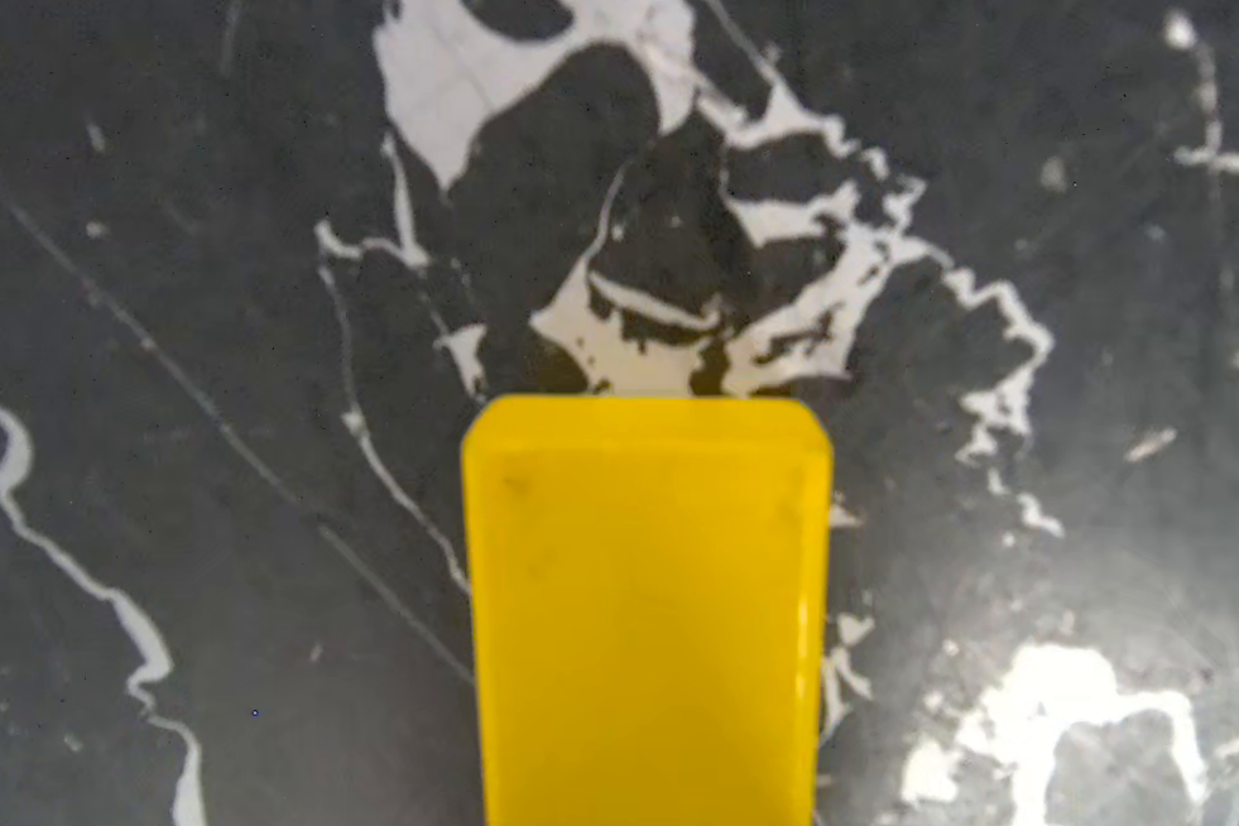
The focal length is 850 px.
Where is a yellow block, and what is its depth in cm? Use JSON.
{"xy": [648, 514], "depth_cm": 6.6}
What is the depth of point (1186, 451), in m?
0.078
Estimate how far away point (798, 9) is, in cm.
7.0
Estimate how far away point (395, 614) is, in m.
0.087
